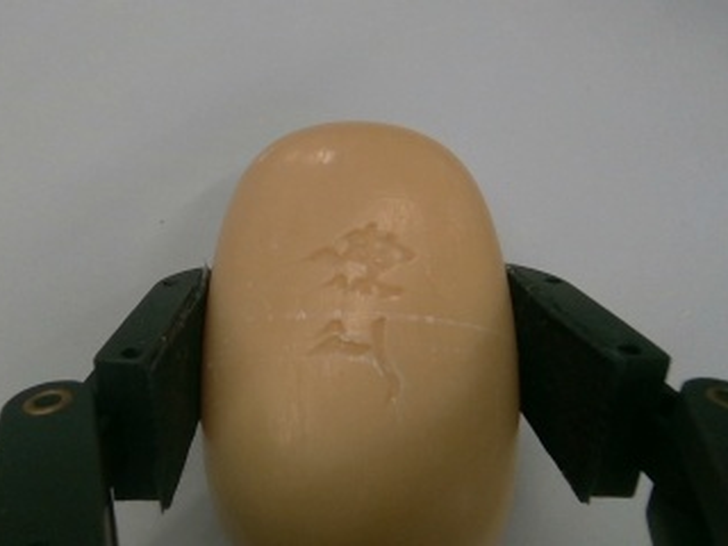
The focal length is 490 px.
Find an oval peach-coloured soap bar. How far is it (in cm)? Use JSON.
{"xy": [360, 403], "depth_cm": 7.3}
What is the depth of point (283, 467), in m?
0.07
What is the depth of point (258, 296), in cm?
8.1
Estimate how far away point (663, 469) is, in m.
0.06
